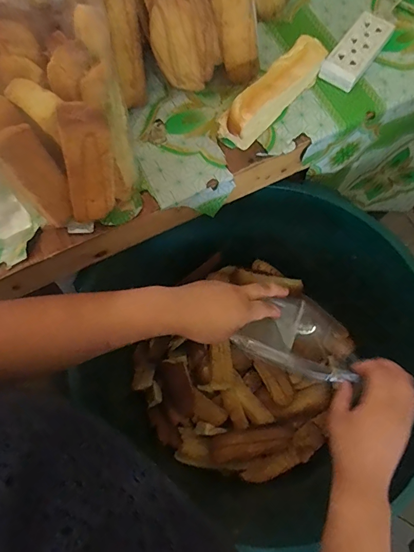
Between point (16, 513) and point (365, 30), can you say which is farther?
point (365, 30)

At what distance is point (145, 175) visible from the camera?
17.10 inches

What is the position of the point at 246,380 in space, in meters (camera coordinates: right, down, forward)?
(0.073, 0.192, 0.735)

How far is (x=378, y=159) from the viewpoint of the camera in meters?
0.600

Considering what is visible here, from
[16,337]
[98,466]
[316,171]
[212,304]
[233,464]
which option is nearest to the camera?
[98,466]

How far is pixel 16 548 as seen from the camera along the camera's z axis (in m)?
0.169

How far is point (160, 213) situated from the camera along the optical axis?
0.439 meters

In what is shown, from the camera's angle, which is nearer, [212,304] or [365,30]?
[212,304]

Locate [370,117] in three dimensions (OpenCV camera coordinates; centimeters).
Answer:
(19.2, -18.6, 46.8)

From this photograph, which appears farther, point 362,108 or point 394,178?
point 394,178

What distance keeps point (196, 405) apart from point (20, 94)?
538 mm

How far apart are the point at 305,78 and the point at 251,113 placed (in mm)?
93

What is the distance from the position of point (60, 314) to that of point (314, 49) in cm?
39.5

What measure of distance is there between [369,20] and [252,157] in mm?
229

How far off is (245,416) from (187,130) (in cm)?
47.0

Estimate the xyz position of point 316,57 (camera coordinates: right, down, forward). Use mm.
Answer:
(124, -246, 448)

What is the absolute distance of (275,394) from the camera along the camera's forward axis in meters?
0.672

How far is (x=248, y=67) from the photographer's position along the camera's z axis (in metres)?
0.462

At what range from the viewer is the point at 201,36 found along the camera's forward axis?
0.403 meters

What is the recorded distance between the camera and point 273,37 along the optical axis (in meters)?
0.516

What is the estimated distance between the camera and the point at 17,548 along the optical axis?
0.170 metres

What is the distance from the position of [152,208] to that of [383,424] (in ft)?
1.014

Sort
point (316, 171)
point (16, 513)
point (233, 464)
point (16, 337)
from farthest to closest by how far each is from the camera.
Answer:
point (233, 464) > point (316, 171) > point (16, 337) > point (16, 513)
